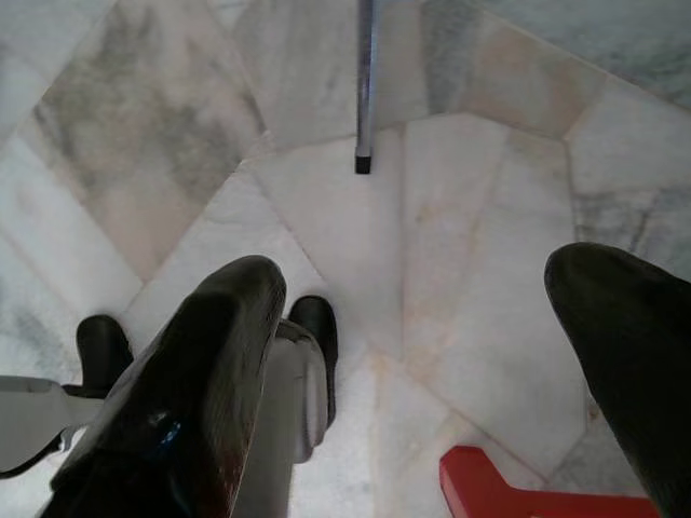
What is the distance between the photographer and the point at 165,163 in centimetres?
65.3

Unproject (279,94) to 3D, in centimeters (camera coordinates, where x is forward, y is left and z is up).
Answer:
(64.6, 10.0, 23.8)

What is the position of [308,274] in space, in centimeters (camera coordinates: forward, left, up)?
(63.9, 5.5, -2.9)

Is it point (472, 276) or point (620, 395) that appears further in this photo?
point (472, 276)

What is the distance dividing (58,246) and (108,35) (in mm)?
333

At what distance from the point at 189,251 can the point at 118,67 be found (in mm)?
305

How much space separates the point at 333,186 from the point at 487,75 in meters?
0.28

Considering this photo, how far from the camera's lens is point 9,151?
0.67 m

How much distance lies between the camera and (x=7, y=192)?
66.9 centimetres

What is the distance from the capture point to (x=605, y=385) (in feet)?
0.27

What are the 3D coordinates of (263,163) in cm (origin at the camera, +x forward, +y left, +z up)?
(64.4, 12.1, 13.5)

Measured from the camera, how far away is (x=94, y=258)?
0.66 metres

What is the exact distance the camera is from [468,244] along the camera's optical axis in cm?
62.8

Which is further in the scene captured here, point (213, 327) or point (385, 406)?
point (385, 406)

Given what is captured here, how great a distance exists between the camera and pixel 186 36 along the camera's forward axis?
0.66 meters

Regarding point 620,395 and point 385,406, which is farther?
point 385,406

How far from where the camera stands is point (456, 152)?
0.63 m

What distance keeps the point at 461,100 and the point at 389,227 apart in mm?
212

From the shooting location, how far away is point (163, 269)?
650 millimetres

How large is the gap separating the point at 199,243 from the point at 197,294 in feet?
1.97

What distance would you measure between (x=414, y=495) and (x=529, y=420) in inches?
7.79
